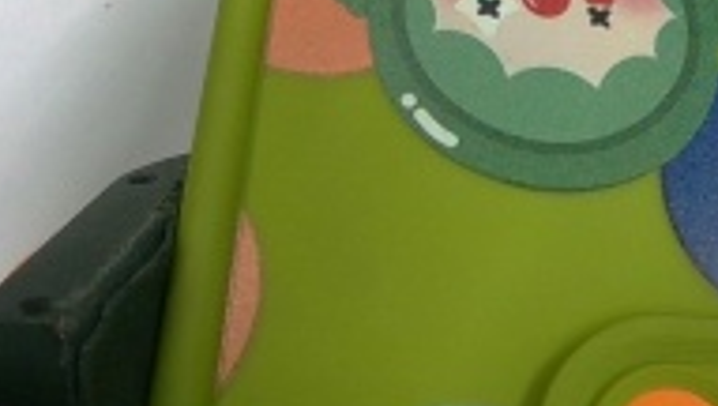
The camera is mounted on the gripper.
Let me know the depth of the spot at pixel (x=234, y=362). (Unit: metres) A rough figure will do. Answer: Approx. 0.07 m.
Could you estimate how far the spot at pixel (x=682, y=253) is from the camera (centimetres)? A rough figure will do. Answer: Approx. 7 cm.
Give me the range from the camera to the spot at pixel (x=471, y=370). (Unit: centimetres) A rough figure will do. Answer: Approx. 7 cm.
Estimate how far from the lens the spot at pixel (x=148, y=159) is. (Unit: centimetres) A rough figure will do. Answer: Approx. 18 cm.
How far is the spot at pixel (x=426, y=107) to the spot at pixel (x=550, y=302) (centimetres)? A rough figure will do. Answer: Approx. 2 cm.
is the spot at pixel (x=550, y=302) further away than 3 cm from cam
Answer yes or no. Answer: Yes.
